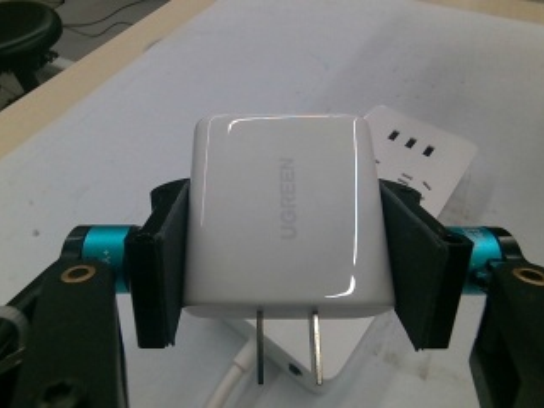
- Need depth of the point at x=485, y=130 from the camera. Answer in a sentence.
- I'd say 13.6 inches.
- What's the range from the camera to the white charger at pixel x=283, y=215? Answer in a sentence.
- It's about 3.0 inches away.
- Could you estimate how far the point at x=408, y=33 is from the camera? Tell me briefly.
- 18.0 inches from the camera.
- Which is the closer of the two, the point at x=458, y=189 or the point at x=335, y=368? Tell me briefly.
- Going with the point at x=335, y=368.
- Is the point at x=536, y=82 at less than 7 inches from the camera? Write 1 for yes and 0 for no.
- 0
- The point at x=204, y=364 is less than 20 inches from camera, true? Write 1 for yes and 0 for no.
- 1
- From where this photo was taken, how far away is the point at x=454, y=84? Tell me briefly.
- Roughly 15.4 inches from the viewpoint.
